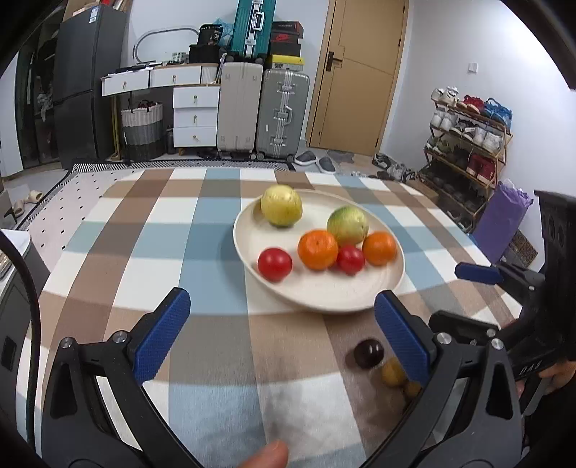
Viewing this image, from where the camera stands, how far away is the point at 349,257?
21.9cm

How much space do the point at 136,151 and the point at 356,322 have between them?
1.84 meters

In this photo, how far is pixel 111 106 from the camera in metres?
1.24

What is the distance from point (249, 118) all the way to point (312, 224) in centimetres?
146.1

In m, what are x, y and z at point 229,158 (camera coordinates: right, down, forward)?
(-0.405, -0.520, 1.630)

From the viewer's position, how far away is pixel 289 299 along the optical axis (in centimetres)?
16.9

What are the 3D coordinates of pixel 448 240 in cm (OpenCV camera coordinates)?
(31.1, 2.8, 32.6)

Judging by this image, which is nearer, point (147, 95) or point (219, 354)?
point (219, 354)

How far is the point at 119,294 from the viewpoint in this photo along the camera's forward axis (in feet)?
0.54

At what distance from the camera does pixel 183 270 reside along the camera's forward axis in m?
0.20

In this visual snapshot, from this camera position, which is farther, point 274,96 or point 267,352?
point 274,96

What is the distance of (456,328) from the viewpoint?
0.10 metres

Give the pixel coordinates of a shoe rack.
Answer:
(464, 144)

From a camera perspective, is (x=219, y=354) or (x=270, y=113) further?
(x=270, y=113)

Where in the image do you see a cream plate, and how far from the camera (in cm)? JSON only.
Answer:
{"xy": [317, 295], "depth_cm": 20.1}

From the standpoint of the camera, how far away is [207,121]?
144.5 cm

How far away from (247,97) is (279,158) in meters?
0.55

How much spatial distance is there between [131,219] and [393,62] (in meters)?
2.65

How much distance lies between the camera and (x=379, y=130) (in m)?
2.18
